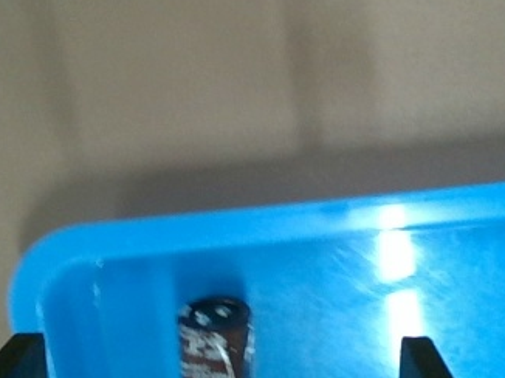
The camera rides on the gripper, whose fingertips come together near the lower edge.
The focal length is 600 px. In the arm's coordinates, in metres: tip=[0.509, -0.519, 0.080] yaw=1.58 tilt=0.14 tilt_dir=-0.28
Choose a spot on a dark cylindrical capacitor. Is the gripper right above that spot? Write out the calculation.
Dark cylindrical capacitor: at (216, 329)
Going straight down, the gripper lands at: (243, 246)
Offset right in the picture ≈ -0.009 m
Offset up in the picture ≈ -0.023 m
Picture right, in the arm's axes = (cos(yaw), sin(yaw)) = (cos(1.58), sin(1.58)) = (-0.009, 1.000)
Picture up, in the arm's axes = (-sin(yaw), cos(yaw)) = (-1.000, -0.009)
Move = offset right × picture right + offset up × picture up = -0.009 × (-0.009, 1.000) + (-0.023) × (-1.000, -0.009) = (0.023, -0.009) m
New position = tip + move = (0.509, -0.519) + (0.023, -0.009) = (0.532, -0.528) m
Distance to move = √(0.023² + (-0.009)²) = 0.025 m
Lined up (within 0.02 m)? 0.025 ≥ 0.02, so no
